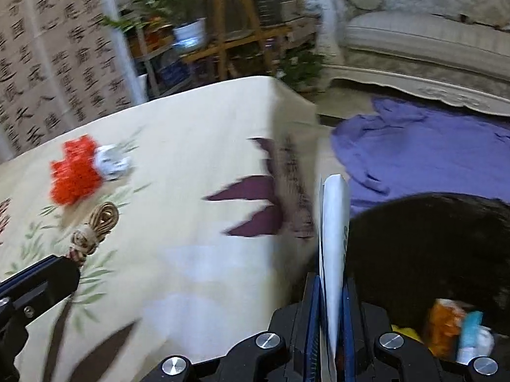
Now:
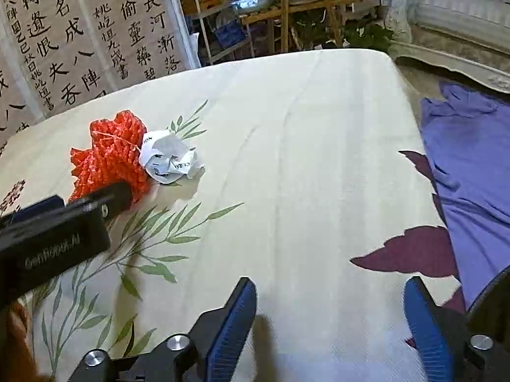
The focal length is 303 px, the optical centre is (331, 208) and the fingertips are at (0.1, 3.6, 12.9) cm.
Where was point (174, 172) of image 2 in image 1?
[116, 170]
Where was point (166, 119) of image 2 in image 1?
[113, 142]
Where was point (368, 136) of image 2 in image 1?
[232, 133]
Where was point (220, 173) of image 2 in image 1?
[143, 169]
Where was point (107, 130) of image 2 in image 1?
[74, 146]
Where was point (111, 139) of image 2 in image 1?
[77, 152]
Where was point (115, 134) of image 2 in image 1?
[80, 149]
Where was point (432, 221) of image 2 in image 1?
[259, 173]
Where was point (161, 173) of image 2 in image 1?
[108, 172]
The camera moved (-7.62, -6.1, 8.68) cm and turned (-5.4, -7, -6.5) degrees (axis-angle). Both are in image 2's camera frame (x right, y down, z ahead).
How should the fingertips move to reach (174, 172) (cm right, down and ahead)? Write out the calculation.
Match in image 1: (116, 170)
Lens distortion: too large to triangulate
Estimated depth ≈ 17.6 cm
Right of the camera ≈ -10.2 cm
Down from the camera ≈ -2.4 cm
From the fingertips = (right, down, depth) - fingertips = (-10.2, -2.4, 17.6) - (0.1, 3.6, 12.9) = (-10.3, -6.0, 4.7) cm
If I closed now, would that point be between the fingertips? no
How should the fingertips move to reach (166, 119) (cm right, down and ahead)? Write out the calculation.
Match in image 1: (113, 142)
Lens distortion: too large to triangulate
Estimated depth ≈ 24.7 cm
Right of the camera ≈ -15.6 cm
Down from the camera ≈ -8.5 cm
From the fingertips = (right, down, depth) - fingertips = (-15.6, -8.5, 24.7) - (0.1, 3.6, 12.9) = (-15.7, -12.1, 11.8) cm
If I closed now, would that point be between the fingertips? no
